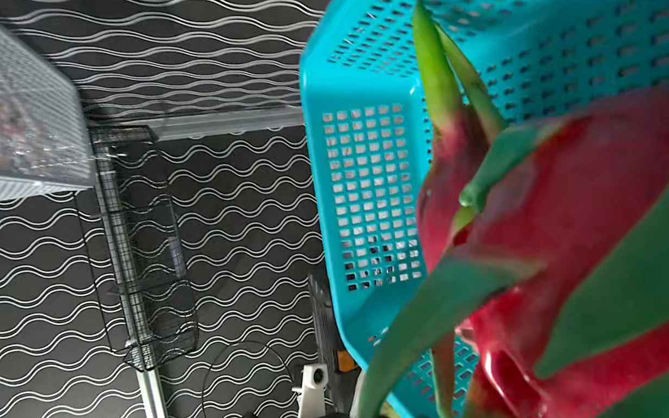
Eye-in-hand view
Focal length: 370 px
Question: Give me the depth of the point at (316, 133).
Answer: 36.0 centimeters

Question: Is the camera closer to the point at (179, 262) than to the point at (407, 284)? Reply YES or NO.
Answer: NO

Question: Could you check if the point at (534, 270) is closer to the camera than 3.8 centimeters? Reply YES or NO.
Answer: NO

Question: Could you estimate how far the point at (351, 151) is from the camera?
Answer: 36.3 centimeters

Question: whats closer to the camera the point at (352, 302) or the point at (53, 287)
Answer: the point at (352, 302)

Question: how far between the point at (351, 151) and the point at (407, 284)
Answer: 14.0 centimeters

